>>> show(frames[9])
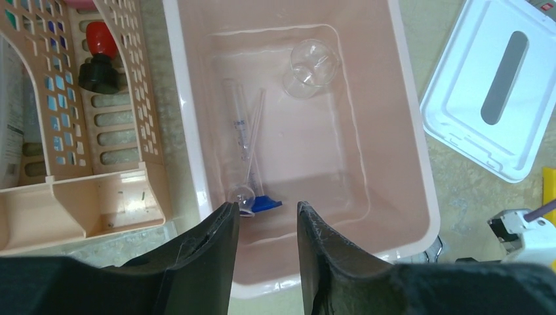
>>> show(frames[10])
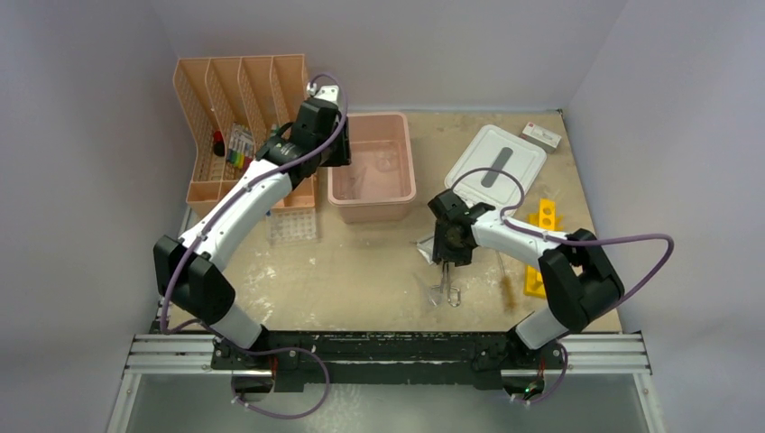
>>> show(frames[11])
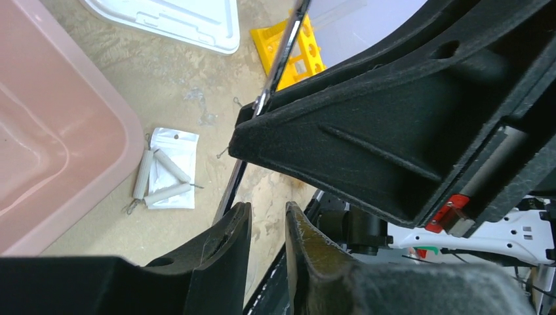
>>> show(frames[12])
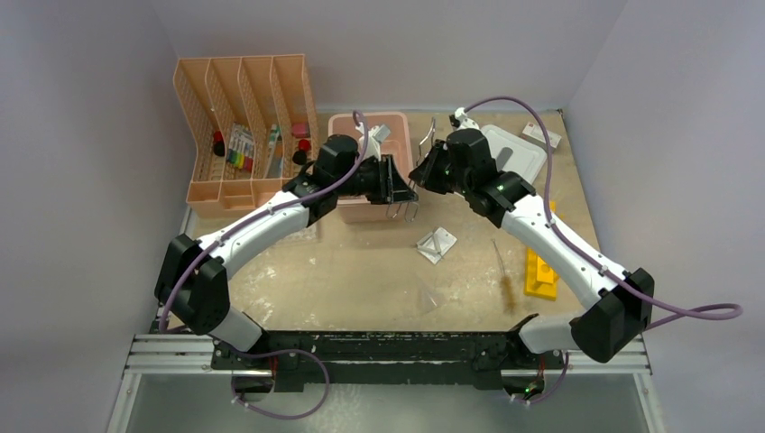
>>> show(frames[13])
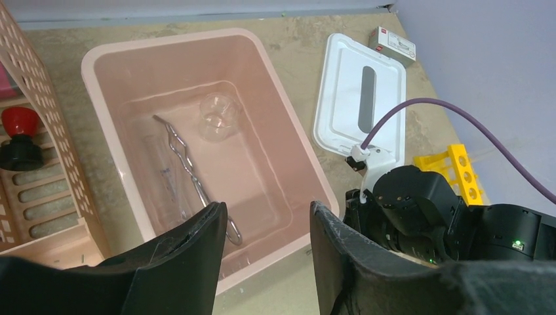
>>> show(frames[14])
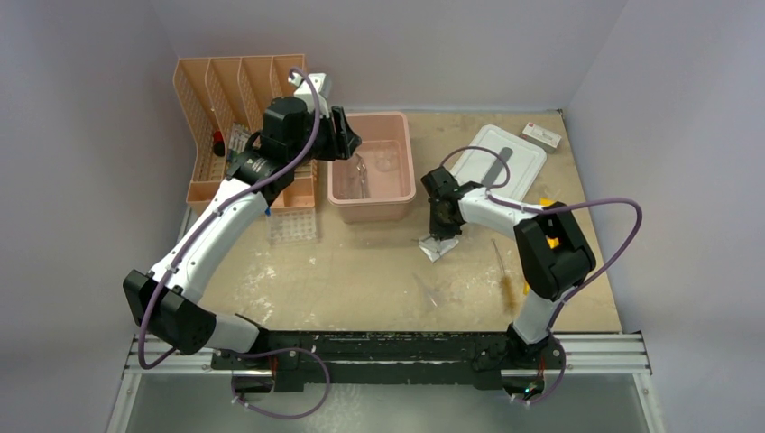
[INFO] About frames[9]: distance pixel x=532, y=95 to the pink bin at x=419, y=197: 35.9 centimetres
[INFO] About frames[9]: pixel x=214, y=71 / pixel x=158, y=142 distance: 11.6 centimetres
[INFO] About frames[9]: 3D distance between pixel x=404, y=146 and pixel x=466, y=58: 27.0 centimetres
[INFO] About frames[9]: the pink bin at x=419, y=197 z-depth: 26.8 centimetres
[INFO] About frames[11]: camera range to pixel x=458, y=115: 10.0 centimetres
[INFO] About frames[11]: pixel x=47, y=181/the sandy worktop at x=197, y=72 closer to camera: pixel x=47, y=181
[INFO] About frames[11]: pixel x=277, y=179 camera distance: 49.4 centimetres
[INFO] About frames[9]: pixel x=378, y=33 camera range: 28.7 centimetres
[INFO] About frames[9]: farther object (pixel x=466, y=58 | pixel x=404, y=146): pixel x=466, y=58
